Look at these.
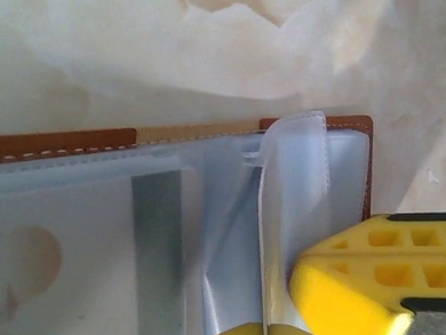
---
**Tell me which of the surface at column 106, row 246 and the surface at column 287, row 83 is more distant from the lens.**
surface at column 287, row 83

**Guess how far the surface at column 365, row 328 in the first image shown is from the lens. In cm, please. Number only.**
11.0

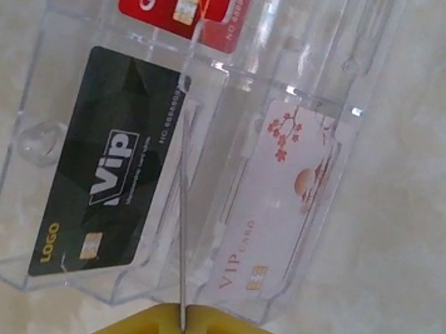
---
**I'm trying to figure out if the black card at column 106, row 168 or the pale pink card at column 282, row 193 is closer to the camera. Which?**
black card

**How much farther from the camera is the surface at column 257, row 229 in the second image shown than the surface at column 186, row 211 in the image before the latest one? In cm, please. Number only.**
9.3

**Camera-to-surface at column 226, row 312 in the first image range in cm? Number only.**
11.8

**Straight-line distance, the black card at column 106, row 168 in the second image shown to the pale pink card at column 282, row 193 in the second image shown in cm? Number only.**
7.4

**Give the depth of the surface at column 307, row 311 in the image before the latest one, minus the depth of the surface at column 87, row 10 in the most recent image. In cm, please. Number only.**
-14.4

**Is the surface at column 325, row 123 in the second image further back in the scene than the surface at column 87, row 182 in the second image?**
yes

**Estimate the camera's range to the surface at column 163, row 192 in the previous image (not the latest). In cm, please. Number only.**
10.7

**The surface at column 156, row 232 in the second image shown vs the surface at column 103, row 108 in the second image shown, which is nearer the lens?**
surface at column 103, row 108 in the second image shown

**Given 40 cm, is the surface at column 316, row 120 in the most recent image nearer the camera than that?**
yes

